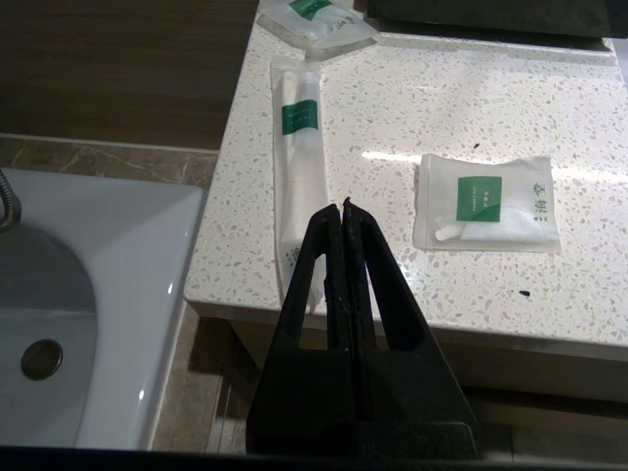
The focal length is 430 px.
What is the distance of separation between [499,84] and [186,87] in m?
0.358

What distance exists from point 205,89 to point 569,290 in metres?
0.442

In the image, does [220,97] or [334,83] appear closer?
[334,83]

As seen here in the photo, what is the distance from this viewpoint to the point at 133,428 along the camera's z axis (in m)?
0.413

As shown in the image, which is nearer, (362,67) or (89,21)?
(362,67)

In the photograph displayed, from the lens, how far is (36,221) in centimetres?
54.7

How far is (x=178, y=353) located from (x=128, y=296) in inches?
3.50

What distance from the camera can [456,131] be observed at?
0.321m

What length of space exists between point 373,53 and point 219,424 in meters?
0.407

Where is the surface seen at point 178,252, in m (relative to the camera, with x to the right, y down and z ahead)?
(-0.167, 0.021, 0.519)

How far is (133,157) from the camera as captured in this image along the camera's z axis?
0.626 metres

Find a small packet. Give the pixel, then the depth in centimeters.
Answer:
[487, 203], 26.6 centimeters

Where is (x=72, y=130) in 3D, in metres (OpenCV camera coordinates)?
(-0.359, -0.156, 0.621)

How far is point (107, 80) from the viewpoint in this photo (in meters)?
0.522

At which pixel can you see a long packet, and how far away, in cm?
(299, 164), 29.2 cm

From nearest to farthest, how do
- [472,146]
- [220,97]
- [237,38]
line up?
[472,146]
[237,38]
[220,97]

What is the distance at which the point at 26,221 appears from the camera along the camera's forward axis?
0.550 m

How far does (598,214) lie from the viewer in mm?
288

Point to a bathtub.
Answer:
[18, 295]

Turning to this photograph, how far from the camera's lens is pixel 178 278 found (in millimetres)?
504
